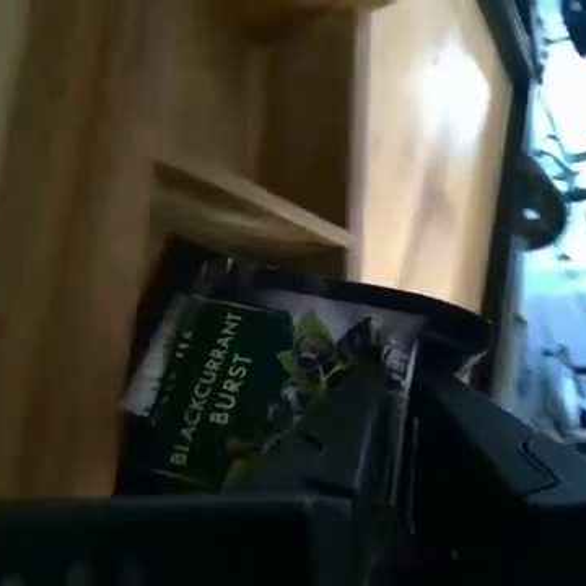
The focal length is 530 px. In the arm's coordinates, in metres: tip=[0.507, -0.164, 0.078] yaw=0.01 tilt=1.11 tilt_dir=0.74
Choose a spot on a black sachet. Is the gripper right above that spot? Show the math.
Black sachet: pixel (231, 399)
Going straight down, the gripper lands at: (306, 391)
Offset right in the picture: about -0.010 m
Offset up in the picture: about -0.002 m
Picture right, in the arm's axes = (cos(yaw), sin(yaw)) = (cos(0.01), sin(0.01)) = (1.000, 0.010)
Picture up, in the arm's axes = (-sin(yaw), cos(yaw)) = (-0.010, 1.000)
Move = offset right * picture right + offset up * picture up = -0.010 * (1.000, 0.010) + (-0.002) * (-0.010, 1.000) = (-0.010, -0.002) m
New position = tip + move = (0.507, -0.164) + (-0.010, -0.002) = (0.497, -0.166) m
Distance to move = sqrt((-0.010)^2 + (-0.002)^2) = 0.010 m
Lined up (within 0.02 m)? 0.010 < 0.02, so yes
